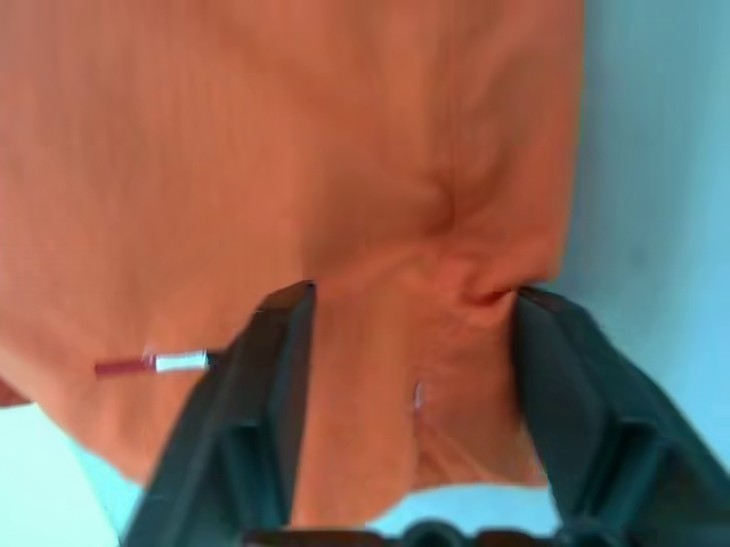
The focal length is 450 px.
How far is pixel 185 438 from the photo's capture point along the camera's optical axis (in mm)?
62

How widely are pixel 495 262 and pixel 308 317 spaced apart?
4.0cm

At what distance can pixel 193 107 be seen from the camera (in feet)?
0.35

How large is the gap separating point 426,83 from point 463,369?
59mm

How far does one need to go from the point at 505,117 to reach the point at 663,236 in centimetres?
4.3

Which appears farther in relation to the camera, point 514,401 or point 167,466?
point 514,401

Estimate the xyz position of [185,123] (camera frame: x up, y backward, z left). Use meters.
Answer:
(0.037, -0.109, 0.044)

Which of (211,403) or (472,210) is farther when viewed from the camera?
(472,210)

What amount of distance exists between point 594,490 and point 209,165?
0.345 ft

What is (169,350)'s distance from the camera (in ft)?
0.45

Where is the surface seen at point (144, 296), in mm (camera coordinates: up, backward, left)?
(-8, -136, 68)

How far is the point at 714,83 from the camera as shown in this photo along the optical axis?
0.08 meters

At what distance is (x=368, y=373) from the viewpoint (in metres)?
0.11

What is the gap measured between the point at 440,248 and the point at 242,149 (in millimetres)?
52

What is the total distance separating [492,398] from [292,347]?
4.6cm

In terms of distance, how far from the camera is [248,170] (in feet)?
0.35

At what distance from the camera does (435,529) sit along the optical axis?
0.201ft

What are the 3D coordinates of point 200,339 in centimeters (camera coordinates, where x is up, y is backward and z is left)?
(-1.9, -12.8, 4.8)

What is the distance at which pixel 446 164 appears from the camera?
89mm

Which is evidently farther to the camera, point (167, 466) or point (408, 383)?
point (408, 383)

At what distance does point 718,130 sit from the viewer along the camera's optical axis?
0.278ft
